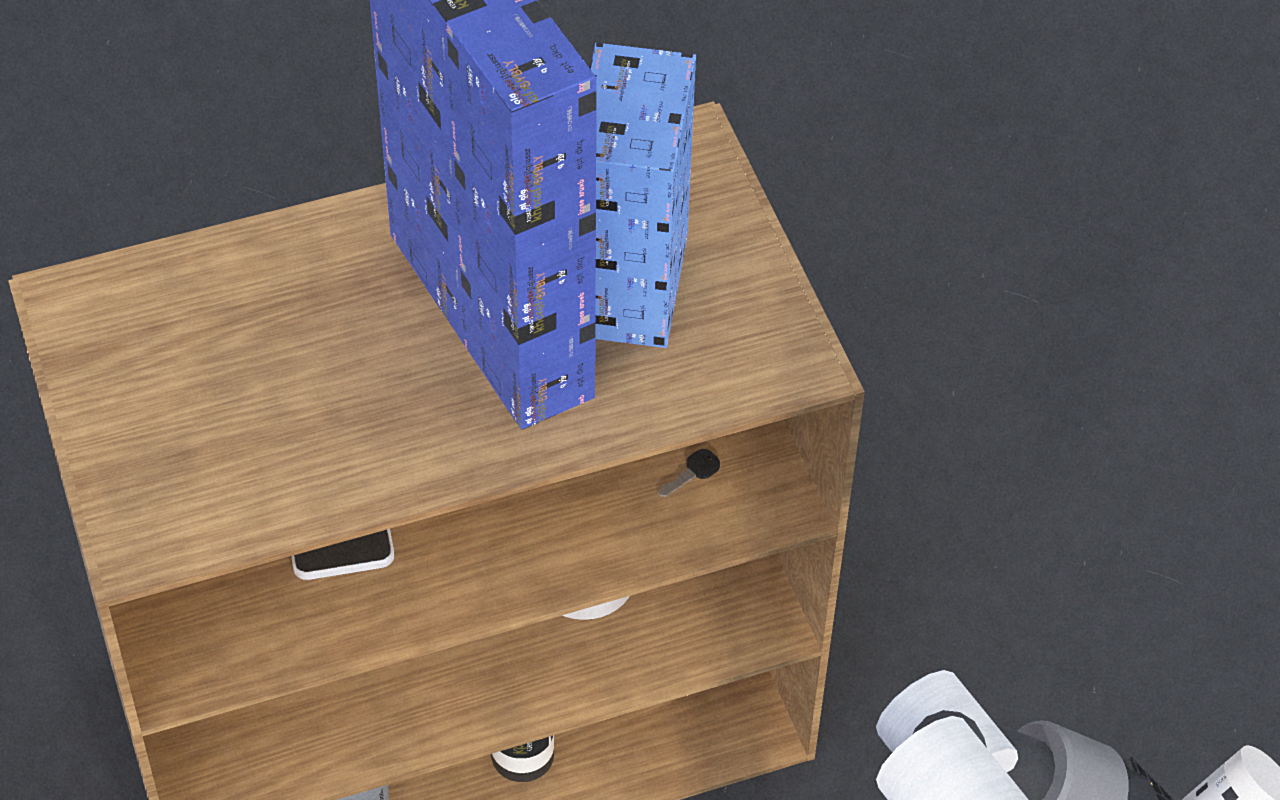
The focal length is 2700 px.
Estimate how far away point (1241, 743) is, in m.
2.148
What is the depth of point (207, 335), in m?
1.770
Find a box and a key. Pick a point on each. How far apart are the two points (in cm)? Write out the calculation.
Box: at (495, 187), depth ≈ 157.1 cm
Key: at (695, 469), depth ≈ 190.1 cm
Offset in the image plane ≈ 21.2 cm
Depth offset = 190.1 − 157.1 = 33.0 cm
Distance = √(offset in the image plane² + depth offset²) = √(21.2² + 33.0²) = 39.2 cm
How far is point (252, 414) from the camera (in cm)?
173.2
